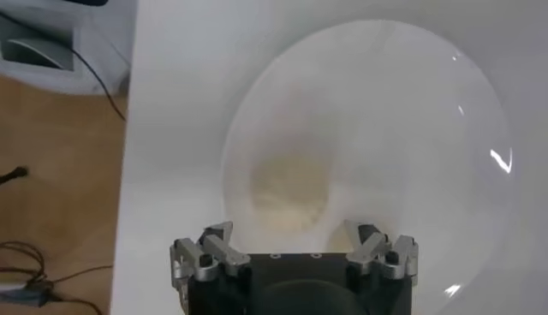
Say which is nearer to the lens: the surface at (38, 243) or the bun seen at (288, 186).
The bun seen at (288, 186).

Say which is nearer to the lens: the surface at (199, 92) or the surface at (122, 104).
The surface at (199, 92).

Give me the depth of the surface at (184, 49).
27.3 cm.

